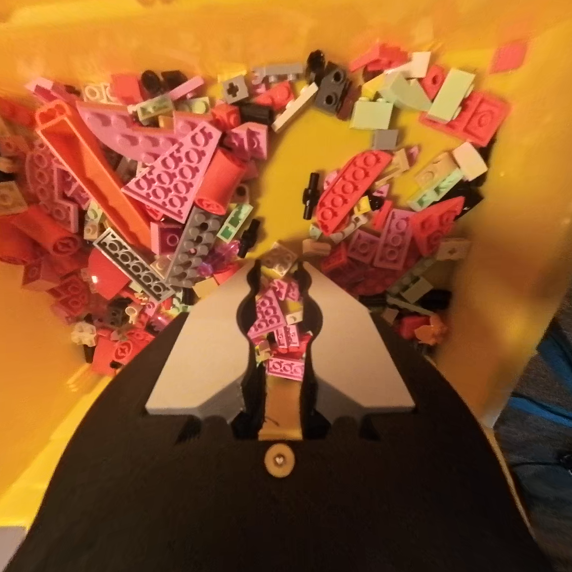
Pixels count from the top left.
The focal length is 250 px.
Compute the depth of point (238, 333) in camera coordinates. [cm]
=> about 8.5 centimeters
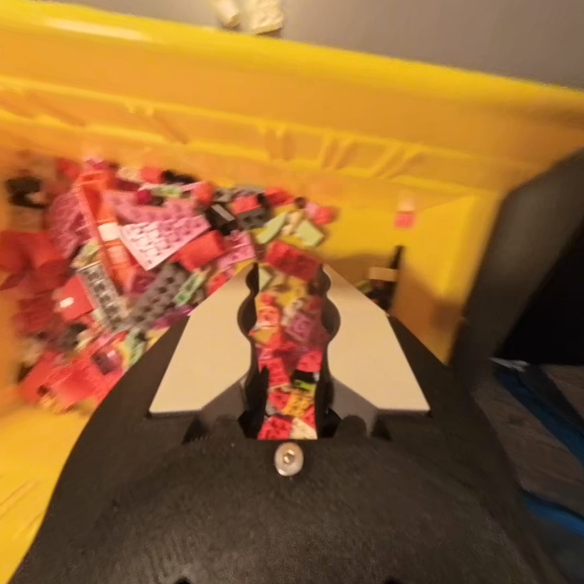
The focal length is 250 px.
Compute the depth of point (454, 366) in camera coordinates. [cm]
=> about 18.2 centimeters
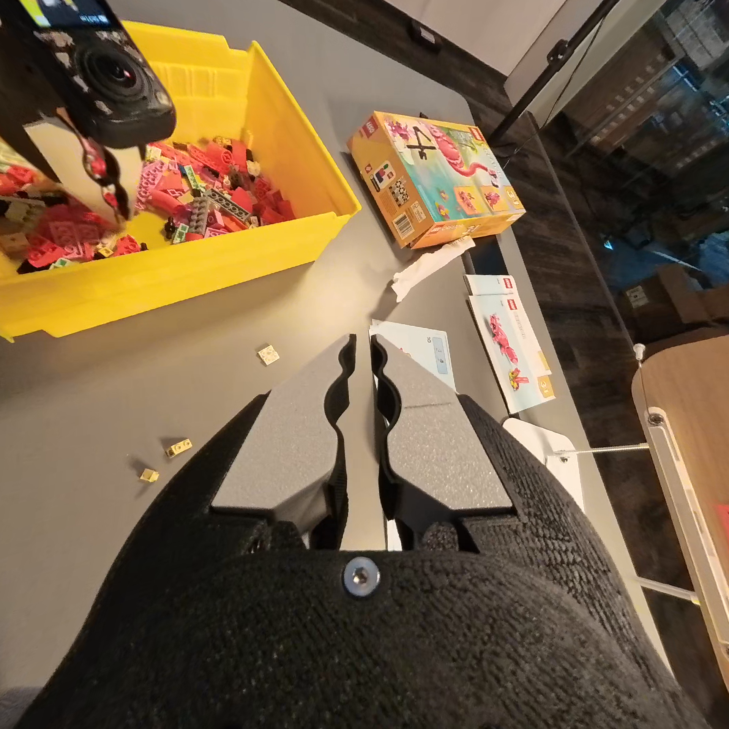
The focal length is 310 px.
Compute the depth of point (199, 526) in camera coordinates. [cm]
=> about 6.1 centimeters
